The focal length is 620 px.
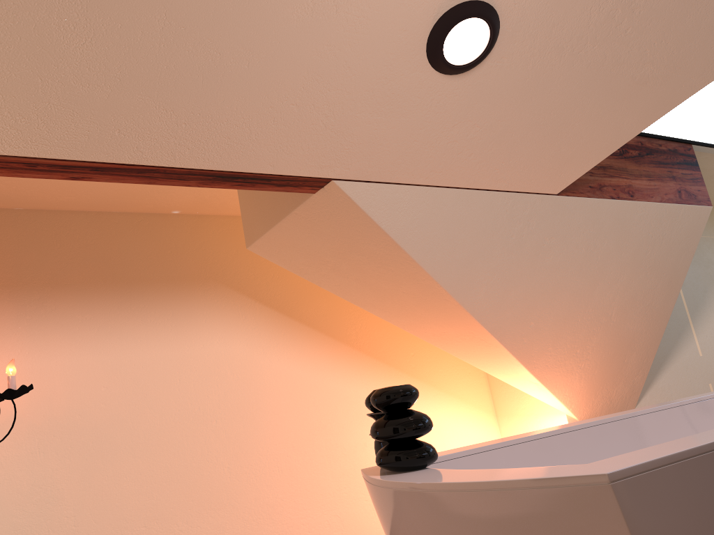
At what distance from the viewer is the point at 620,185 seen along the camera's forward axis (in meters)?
2.87

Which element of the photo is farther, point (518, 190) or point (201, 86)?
point (518, 190)

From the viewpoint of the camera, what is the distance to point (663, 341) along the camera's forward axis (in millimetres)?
4007

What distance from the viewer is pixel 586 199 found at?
2.71m

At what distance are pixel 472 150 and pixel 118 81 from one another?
1.21m

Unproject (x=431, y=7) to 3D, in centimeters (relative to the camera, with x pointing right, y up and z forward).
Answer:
(21, 79, 172)

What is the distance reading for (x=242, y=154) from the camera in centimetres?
182

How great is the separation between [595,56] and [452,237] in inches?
31.3

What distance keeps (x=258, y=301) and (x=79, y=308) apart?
2.83 ft

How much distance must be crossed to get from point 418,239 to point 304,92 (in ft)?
2.52

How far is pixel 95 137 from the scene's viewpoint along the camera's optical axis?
5.24 ft

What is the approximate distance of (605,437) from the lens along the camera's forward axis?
2.06 meters

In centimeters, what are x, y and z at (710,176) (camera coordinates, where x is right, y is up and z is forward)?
(228, 75, 399)

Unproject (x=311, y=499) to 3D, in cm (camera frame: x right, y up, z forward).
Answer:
(-23, -104, 312)

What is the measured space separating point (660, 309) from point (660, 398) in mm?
764

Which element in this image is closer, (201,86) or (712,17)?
(201,86)

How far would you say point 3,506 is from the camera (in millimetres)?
2461

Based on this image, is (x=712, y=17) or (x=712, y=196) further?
(x=712, y=196)

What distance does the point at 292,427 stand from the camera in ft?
10.3

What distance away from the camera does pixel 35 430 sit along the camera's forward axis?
2.58 meters

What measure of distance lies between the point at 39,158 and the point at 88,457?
1.54 meters

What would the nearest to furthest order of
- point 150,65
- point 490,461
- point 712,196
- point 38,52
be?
point 38,52 → point 150,65 → point 490,461 → point 712,196

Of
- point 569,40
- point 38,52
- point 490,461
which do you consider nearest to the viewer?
point 38,52
